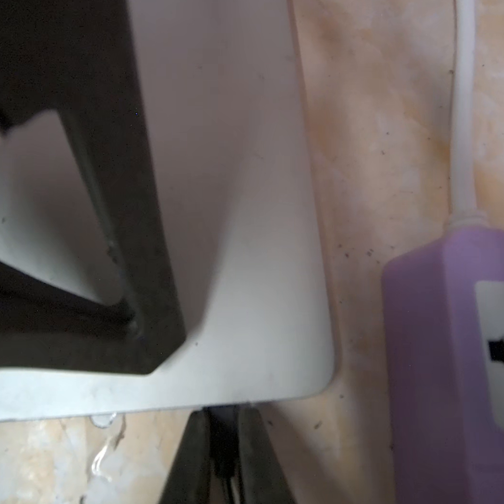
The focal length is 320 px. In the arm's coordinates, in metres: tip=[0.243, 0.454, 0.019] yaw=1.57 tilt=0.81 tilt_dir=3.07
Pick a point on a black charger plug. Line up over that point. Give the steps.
Black charger plug: pixel (223, 450)
Going straight down, the gripper lands at: (221, 439)
Gap right in the picture ≈ 0.000 m
Gap up in the picture ≈ -0.002 m
Picture right, in the arm's axes = (cos(yaw), sin(yaw)) = (cos(1.57), sin(1.57)) = (0.001, 1.000)
Picture up, in the arm's axes = (-sin(yaw), cos(yaw)) = (-1.000, 0.001)
Move = gap right · picture right + gap up · picture up = 0.000 · (0.001, 1.000) + (-0.002) · (-1.000, 0.001) = (0.002, 0.000) m
Target = tip + move = (0.243, 0.454) + (0.002, 0.000) = (0.245, 0.454) m
Distance to move = √(0.002² + 0.000²) = 0.002 m
Lined up before the move (within 0.02 m)? 0.002 < 0.02, so yes
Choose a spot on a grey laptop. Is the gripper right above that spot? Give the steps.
Grey laptop: pixel (255, 270)
Going straight down, the gripper lands at: (221, 439)
Gap right in the picture ≈ 0.009 m
Gap up in the picture ≈ 0.046 m
Picture right, in the arm's axes = (cos(yaw), sin(yaw)) = (cos(1.57), sin(1.57)) = (0.001, 1.000)
Picture up, in the arm's axes = (-sin(yaw), cos(yaw)) = (-1.000, 0.001)
Move = gap right · picture right + gap up · picture up = 0.009 · (0.001, 1.000) + 0.046 · (-1.000, 0.001) = (-0.046, 0.009) m
Target = tip + move = (0.243, 0.454) + (-0.046, 0.009) = (0.197, 0.463) m
Distance to move = √((-0.046)² + 0.009²) = 0.047 m
Lined up (within 0.02 m)? 0.047 ≥ 0.02, so no
